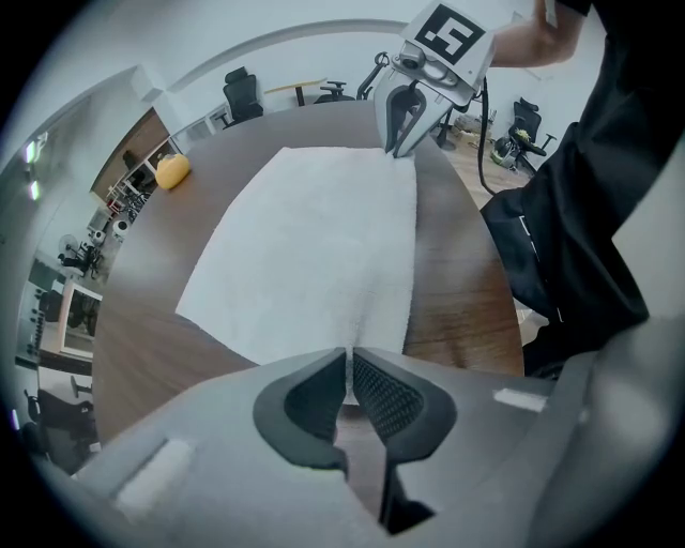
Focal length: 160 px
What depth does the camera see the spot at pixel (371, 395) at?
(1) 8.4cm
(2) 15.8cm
1
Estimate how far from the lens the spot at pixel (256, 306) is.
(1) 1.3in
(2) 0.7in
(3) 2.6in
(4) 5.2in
4
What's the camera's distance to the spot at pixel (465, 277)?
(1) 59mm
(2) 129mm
2
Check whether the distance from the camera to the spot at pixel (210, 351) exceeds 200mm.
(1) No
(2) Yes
1
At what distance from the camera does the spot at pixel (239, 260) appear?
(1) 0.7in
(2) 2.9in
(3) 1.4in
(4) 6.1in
4
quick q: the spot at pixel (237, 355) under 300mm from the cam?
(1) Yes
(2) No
1
